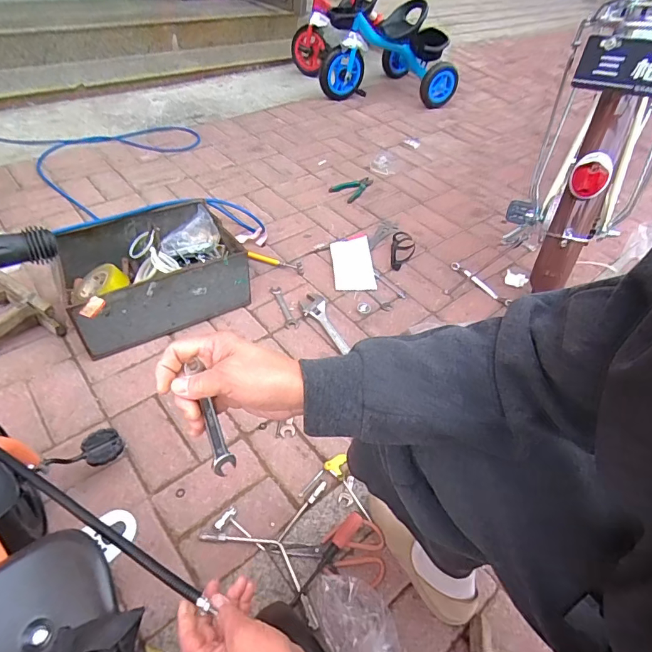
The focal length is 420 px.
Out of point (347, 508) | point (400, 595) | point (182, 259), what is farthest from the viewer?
point (182, 259)

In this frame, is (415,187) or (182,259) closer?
(182,259)

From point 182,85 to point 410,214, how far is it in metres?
1.23

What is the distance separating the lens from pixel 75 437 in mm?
821

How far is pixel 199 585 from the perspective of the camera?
27.12 inches

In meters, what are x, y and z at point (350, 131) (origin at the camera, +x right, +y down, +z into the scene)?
(0.102, -0.823, 1.799)

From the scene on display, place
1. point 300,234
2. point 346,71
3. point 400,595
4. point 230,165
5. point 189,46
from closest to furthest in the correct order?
1. point 400,595
2. point 300,234
3. point 230,165
4. point 346,71
5. point 189,46

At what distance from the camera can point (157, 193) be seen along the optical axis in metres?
1.38

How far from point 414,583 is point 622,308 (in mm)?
612

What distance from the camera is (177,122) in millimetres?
1697

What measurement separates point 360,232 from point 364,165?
43.7 centimetres

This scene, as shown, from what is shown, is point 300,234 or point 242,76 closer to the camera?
point 300,234

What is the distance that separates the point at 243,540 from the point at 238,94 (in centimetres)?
184.4

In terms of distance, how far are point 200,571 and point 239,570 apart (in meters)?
0.06

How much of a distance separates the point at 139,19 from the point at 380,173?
1284 mm

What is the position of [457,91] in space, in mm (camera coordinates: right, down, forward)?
(626, -1114, 2012)

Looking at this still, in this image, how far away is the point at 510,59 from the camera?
7.325 ft

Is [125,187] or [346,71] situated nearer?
[125,187]

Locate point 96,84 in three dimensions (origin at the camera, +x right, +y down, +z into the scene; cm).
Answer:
(-95.6, -100.3, 176.4)

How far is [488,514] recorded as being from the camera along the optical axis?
41.2 cm

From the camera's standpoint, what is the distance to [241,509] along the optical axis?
76.7 cm

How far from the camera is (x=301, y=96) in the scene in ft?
6.32

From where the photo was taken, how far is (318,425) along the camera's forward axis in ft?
1.19
